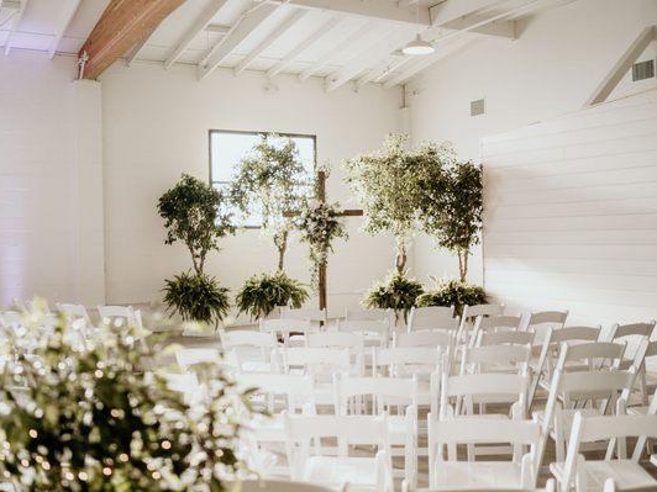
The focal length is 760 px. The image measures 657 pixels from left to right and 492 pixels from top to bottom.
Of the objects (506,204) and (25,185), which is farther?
(25,185)

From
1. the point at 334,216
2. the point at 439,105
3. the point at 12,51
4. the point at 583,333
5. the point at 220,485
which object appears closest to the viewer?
the point at 220,485

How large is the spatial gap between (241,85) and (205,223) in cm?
288

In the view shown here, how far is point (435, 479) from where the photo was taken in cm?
308

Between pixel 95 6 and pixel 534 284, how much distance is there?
6496 mm

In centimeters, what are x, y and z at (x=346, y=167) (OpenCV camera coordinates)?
(24, -104, 1001)

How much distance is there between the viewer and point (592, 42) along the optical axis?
10138 millimetres

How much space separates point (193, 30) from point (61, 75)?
2.20 m

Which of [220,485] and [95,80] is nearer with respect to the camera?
[220,485]

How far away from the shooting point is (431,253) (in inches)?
550

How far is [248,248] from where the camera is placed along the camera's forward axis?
13.1 meters

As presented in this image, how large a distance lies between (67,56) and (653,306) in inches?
353

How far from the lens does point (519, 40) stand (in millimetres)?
11488

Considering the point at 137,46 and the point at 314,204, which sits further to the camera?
the point at 137,46

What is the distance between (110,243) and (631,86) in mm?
7983

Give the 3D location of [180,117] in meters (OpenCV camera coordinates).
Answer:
(-2.46, -2.14, 12.68)

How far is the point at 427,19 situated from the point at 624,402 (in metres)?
8.03

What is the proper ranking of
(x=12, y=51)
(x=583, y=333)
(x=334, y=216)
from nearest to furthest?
(x=583, y=333) → (x=334, y=216) → (x=12, y=51)

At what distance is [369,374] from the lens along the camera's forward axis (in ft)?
23.3

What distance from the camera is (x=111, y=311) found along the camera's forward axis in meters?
7.54

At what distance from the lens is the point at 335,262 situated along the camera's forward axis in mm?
14024

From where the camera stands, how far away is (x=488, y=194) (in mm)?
9942

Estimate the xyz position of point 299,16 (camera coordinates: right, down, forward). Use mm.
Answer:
(-402, -3190, 10527)
